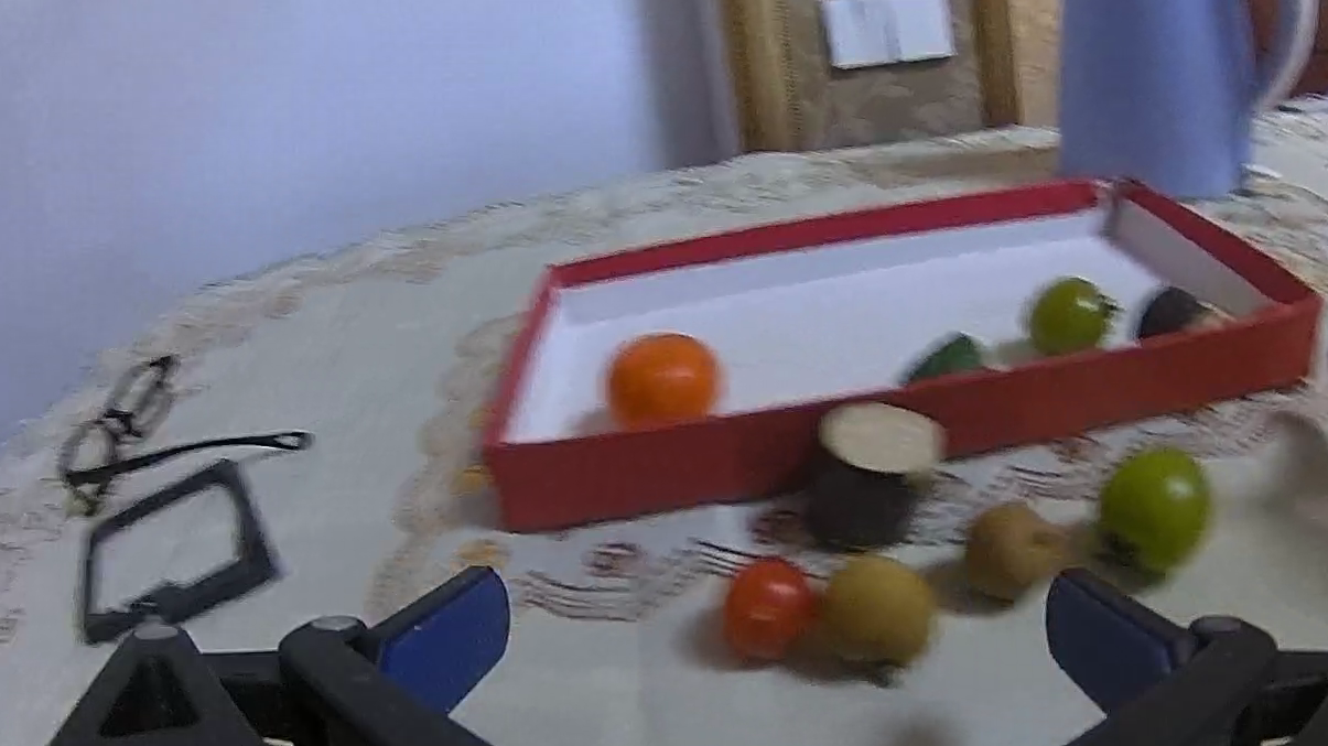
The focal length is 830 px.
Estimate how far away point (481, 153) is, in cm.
93.4
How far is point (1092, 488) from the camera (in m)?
0.243
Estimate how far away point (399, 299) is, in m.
0.515
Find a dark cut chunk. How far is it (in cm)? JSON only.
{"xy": [870, 483], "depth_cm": 22.1}
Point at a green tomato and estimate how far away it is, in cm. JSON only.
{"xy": [1154, 509], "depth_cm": 19.3}
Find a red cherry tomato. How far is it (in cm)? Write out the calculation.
Position in the image: (768, 606)
Endpoints: (731, 654), (797, 567)
Size in pixels = sqrt((797 - 731)^2 + (654 - 567)^2) = 109 px
Actual size: about 2.7 cm
Depth = focal length * actual size / size in pixels = 830 * 2.7 / 109 = 20.6 cm
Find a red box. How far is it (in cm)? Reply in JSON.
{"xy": [627, 479], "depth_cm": 25.1}
